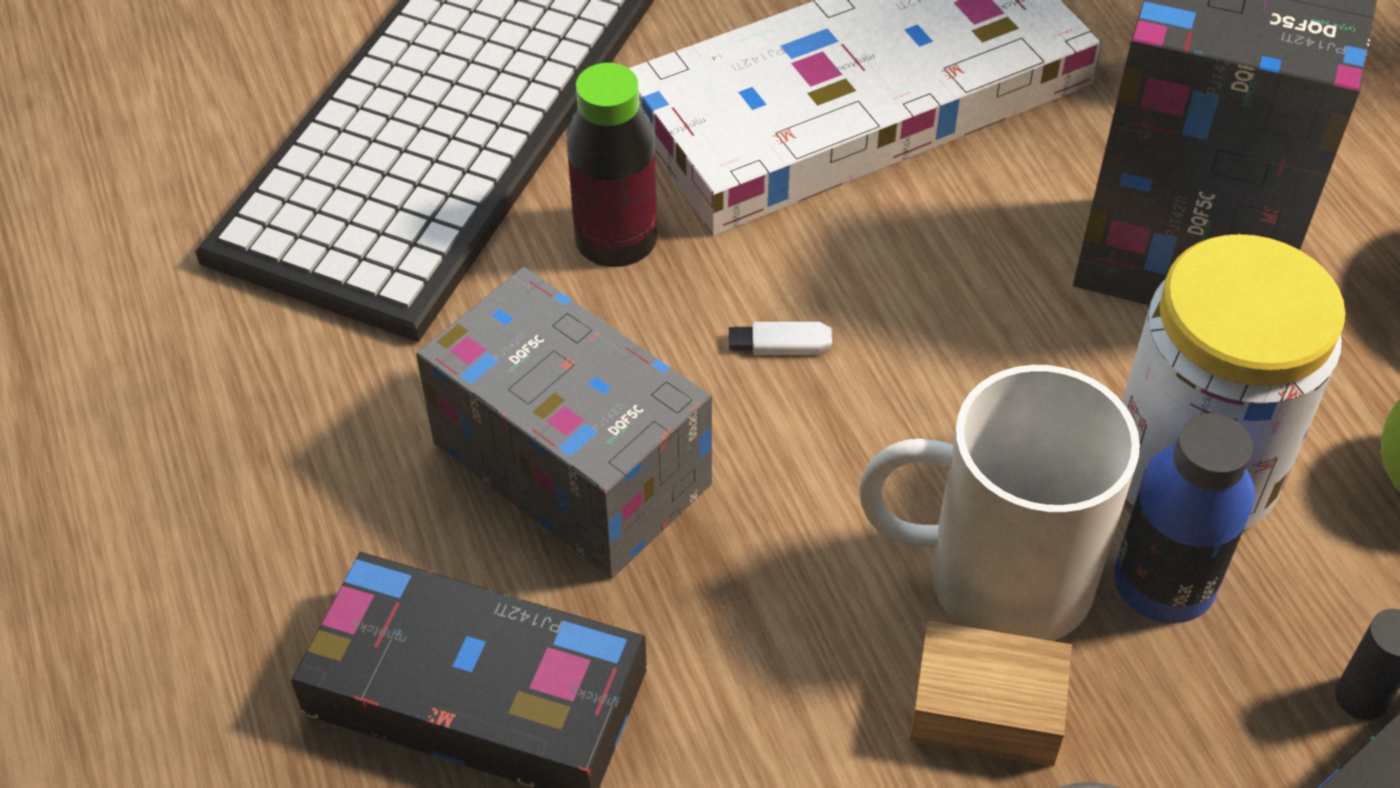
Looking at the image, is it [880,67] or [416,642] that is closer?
[416,642]

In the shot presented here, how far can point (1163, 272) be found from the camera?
0.93 metres

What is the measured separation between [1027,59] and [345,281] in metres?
0.39

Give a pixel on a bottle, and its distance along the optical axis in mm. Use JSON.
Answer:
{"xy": [1187, 521], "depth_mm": 776}

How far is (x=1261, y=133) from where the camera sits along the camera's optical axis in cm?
83.9

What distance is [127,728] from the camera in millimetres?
804

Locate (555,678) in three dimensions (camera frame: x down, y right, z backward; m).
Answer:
(0.120, -0.061, -0.783)

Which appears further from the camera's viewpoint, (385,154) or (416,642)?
(385,154)

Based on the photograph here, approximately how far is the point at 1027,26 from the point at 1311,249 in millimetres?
197

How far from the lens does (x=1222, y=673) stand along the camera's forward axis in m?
0.82

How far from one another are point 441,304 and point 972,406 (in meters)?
0.30

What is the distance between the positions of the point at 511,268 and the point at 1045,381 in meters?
0.31

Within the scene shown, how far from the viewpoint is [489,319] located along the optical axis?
2.796 feet

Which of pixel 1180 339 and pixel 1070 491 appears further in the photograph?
pixel 1070 491

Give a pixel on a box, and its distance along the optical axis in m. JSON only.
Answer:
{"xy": [1220, 131], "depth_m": 0.846}

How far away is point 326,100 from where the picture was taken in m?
1.02

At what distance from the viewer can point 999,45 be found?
102.0 centimetres

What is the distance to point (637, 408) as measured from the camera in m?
0.82

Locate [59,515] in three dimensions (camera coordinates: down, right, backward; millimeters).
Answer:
(57, -300, -872)
